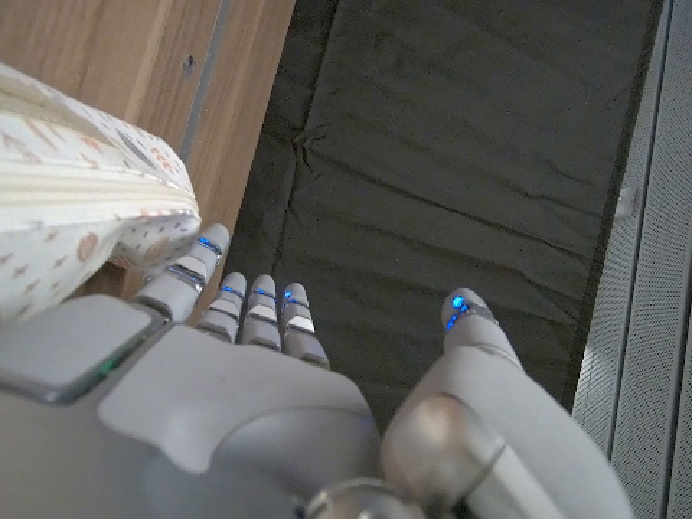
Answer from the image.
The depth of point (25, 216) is 6.6 cm.
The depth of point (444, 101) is 74.0 cm.
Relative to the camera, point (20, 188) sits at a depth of 6.7 cm.
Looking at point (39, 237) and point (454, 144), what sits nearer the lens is point (39, 237).
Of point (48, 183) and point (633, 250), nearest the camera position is point (48, 183).
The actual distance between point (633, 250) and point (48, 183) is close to 194.2 cm.
